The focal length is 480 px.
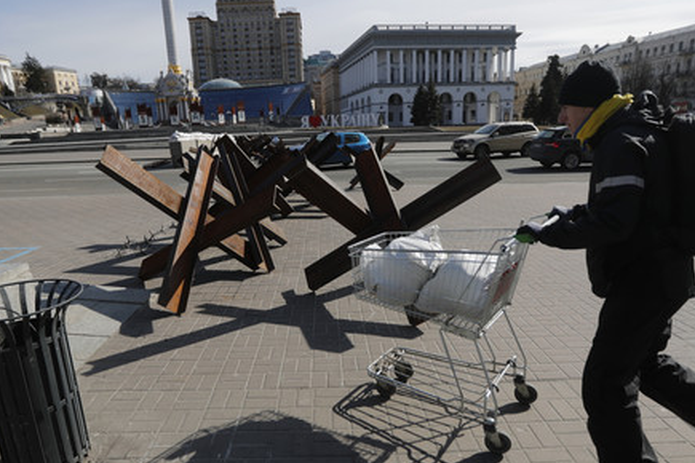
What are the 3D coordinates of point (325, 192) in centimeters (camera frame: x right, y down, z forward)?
(-25, -42, 530)

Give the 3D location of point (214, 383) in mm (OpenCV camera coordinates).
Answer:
(-1061, 1221, 3730)

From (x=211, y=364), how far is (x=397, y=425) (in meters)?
1.76

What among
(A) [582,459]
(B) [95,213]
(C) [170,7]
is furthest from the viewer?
(C) [170,7]

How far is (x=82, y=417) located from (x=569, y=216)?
3050 millimetres

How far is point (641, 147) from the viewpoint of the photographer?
2173 millimetres

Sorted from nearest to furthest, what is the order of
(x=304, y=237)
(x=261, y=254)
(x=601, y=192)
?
(x=601, y=192) → (x=261, y=254) → (x=304, y=237)

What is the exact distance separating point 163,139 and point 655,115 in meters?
45.5

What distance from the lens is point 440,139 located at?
3962 cm

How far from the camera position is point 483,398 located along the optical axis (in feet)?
10.0

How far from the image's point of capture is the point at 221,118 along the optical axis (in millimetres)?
70904

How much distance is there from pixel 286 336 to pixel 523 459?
249 centimetres

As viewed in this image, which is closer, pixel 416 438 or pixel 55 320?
pixel 55 320

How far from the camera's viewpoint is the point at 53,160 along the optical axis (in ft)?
99.9

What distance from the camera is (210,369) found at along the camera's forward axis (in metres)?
3.98

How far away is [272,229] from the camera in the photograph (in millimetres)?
8215

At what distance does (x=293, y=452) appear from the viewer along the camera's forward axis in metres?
2.88

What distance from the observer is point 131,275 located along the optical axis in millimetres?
6737

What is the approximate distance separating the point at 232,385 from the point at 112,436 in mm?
928

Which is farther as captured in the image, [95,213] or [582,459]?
[95,213]

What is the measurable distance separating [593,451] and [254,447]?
81.3 inches

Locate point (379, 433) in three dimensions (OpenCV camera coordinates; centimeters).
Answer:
(21, 133, 308)

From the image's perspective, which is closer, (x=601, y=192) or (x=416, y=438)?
(x=601, y=192)
